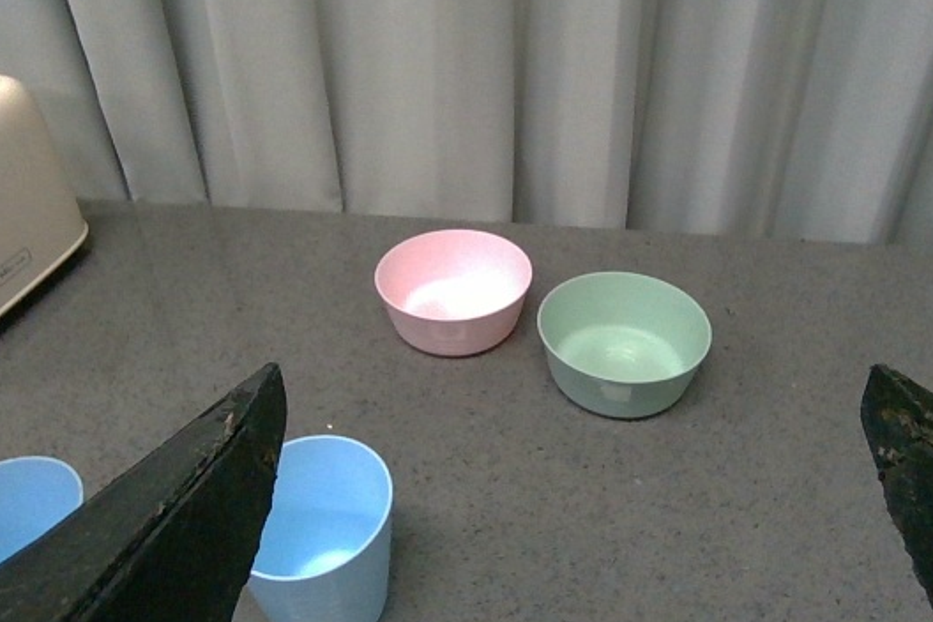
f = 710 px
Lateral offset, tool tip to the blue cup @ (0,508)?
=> 0.248 metres left
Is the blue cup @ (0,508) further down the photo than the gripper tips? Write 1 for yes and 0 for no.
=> 1
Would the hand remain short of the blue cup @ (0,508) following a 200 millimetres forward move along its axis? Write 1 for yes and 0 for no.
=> 0
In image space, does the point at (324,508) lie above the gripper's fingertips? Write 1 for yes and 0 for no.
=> 0
